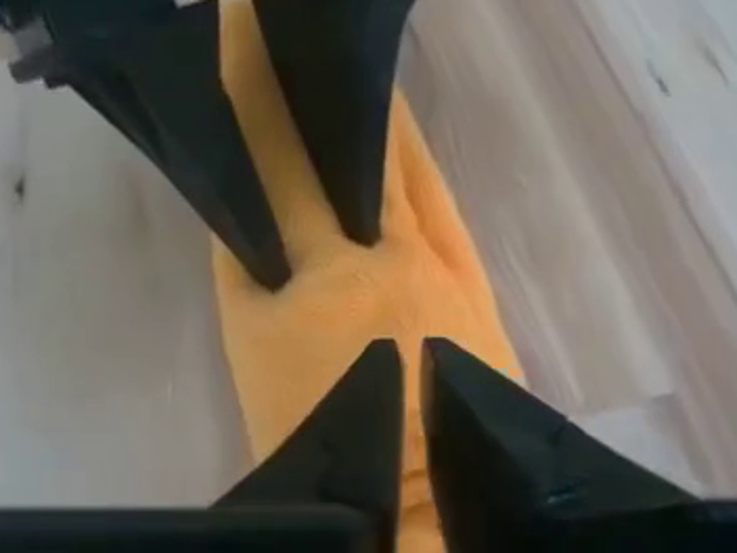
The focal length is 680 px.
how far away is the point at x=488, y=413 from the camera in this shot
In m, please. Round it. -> About 0.08 metres from the camera.
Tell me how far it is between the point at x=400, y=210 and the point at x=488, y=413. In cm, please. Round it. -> 10 centimetres or so.
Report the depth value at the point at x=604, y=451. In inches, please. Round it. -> It's roughly 3 inches from the lens.
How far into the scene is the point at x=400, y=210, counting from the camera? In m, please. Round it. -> Maybe 0.17 metres.
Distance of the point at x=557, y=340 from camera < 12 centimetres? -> no
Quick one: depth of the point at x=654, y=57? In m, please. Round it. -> I'd say 0.25 metres.
